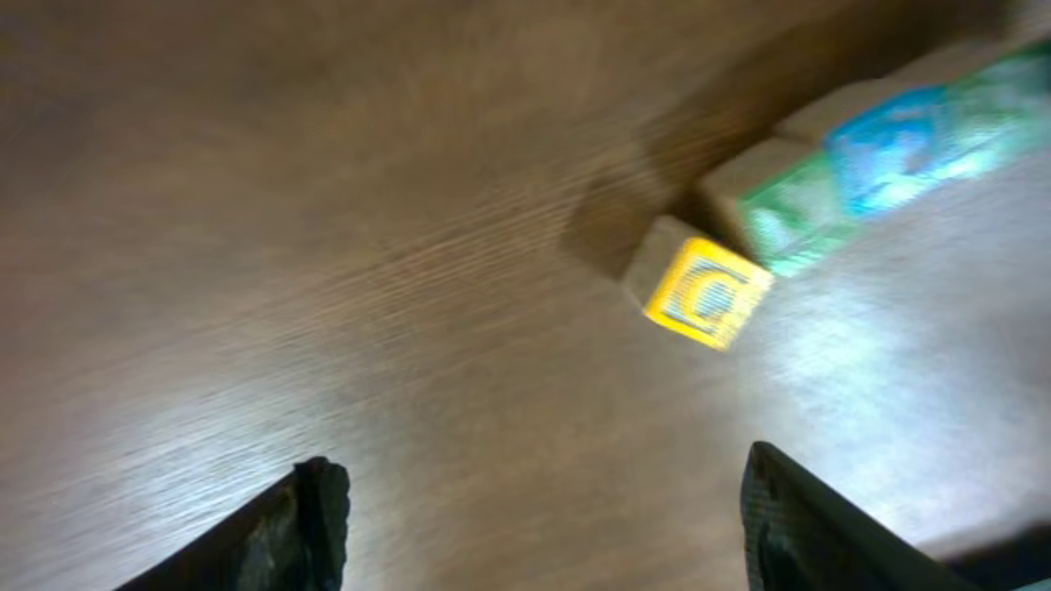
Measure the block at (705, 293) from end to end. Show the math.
Physical size ~ 4.4 cm
Edge pixels: (635, 253), (747, 318)
Size in the image = sqrt((747 - 635)**2 + (318 - 253)**2) = 129 px
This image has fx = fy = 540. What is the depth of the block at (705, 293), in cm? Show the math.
Depth = focal length * physical size / size in the image = 540 * 4.4 / 129 = 18.4 cm
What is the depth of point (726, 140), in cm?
18.6
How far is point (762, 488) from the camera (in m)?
0.085
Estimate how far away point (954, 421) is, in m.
0.243
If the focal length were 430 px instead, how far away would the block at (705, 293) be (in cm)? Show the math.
Depth = focal length * physical size / size in the image = 430 * 4.4 / 129 = 14.7 cm
